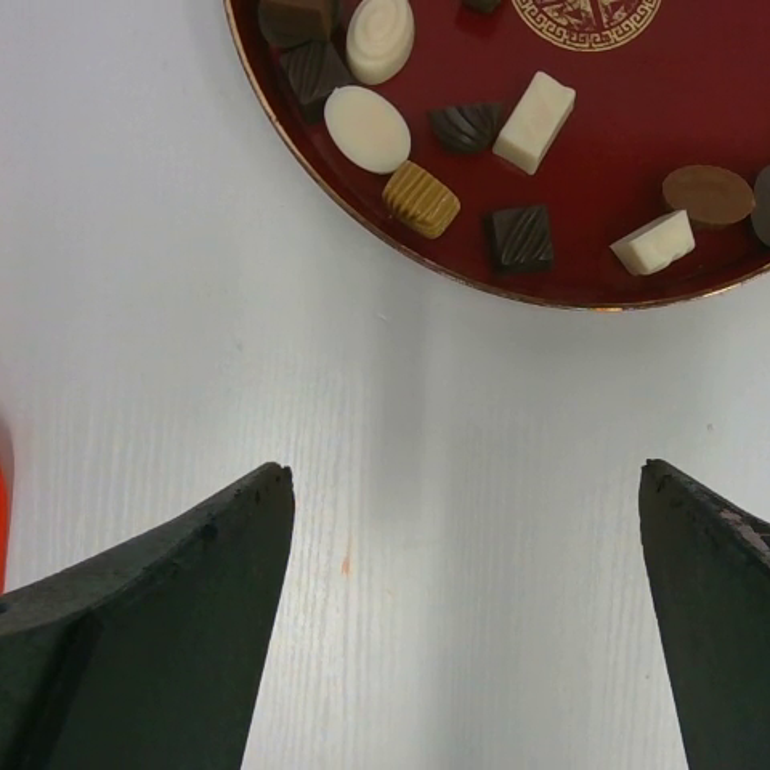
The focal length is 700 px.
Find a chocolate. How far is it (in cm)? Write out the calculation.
Position in the image: (464, 124)
Edge pixels: (433, 132), (498, 126)
Span in the image = √((498 − 433)² + (132 − 126)²) = 65 px
Real span ≈ 2.6 cm
Distance from the camera = focal length × real span ÷ span in the image = 700 × 2.6 ÷ 65 = 28.0 cm
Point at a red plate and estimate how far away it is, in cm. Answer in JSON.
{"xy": [695, 79], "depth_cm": 30.1}
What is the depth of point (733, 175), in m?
0.283
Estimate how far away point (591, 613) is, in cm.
29.6
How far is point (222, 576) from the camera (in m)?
0.104
